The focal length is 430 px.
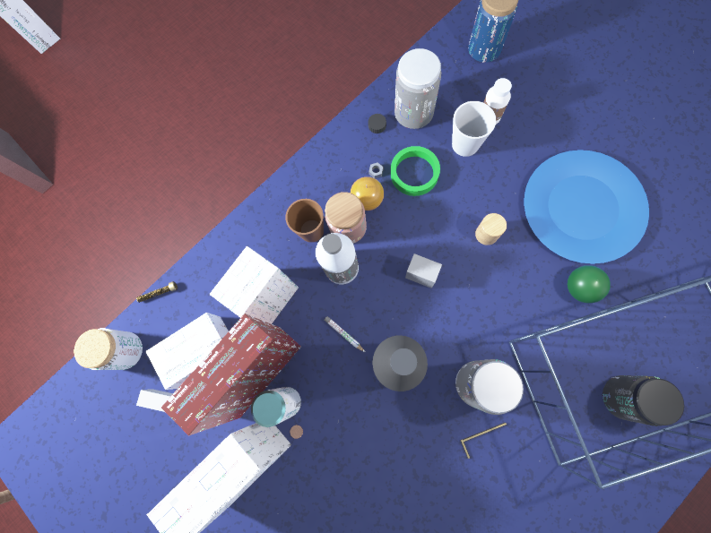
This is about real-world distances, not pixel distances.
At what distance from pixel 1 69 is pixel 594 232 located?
7.236 feet

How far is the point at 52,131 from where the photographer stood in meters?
1.65

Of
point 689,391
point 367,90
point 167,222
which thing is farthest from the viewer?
point 167,222

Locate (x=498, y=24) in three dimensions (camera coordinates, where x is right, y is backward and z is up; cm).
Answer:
(26.8, -80.6, 45.2)

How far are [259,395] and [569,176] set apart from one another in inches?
27.45

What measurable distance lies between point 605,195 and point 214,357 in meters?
0.76

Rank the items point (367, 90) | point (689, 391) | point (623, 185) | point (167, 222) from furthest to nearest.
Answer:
1. point (167, 222)
2. point (367, 90)
3. point (623, 185)
4. point (689, 391)

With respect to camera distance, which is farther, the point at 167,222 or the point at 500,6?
the point at 167,222

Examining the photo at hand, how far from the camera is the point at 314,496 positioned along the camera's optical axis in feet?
2.42

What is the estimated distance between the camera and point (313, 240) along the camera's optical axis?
826 mm

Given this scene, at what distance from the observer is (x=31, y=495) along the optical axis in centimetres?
76.7

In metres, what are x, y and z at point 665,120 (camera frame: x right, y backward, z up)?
(0.616, -0.857, 0.290)

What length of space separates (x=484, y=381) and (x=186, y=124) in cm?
146.4

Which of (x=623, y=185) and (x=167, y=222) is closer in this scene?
(x=623, y=185)

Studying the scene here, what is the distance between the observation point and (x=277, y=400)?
64.9 cm

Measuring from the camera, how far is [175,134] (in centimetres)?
161.5

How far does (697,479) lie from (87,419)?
1.06 meters

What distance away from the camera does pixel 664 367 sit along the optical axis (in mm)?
751

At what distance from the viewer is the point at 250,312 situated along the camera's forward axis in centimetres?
67.3

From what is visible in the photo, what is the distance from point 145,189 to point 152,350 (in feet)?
3.33

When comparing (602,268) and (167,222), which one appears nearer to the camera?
(602,268)

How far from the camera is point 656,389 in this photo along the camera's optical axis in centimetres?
64.6

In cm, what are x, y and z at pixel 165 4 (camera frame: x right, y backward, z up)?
(-77.3, -175.6, 106.3)
